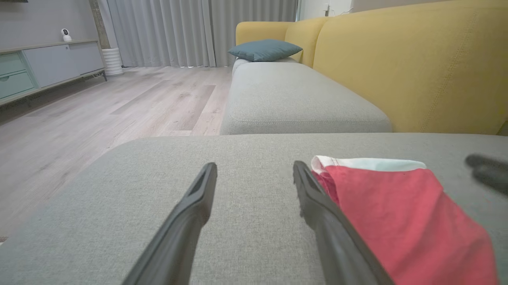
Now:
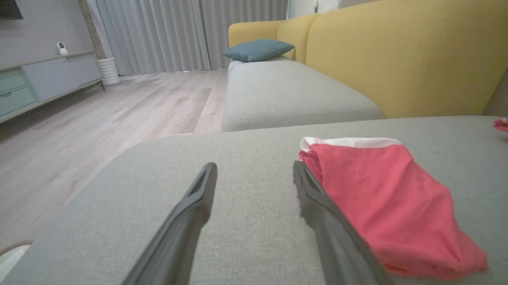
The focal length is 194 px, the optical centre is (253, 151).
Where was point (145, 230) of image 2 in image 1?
[119, 252]
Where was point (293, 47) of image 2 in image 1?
[300, 50]
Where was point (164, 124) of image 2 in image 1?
[163, 119]
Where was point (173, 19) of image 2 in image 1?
[181, 13]
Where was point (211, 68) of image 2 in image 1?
[216, 65]
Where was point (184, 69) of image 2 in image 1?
[188, 65]
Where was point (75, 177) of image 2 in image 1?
[66, 169]
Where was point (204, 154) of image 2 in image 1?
[199, 160]
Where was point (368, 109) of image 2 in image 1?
[378, 120]
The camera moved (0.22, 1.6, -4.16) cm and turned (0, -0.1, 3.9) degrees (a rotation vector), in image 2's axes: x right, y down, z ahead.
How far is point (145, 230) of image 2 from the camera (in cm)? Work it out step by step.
Same point in image 1: (119, 252)
Lens distortion: too large to triangulate
Estimated depth ≈ 23.8 cm
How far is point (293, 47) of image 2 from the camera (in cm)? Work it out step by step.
Same point in image 1: (300, 50)
Lens distortion: small
Corrected for the turn = (300, 50) rotated by (0, 0.1, -3.9) degrees = (293, 47)
Disparity in x = 293 − 293 = 0 px, too small to triangulate
Estimated depth ≈ 170.0 cm
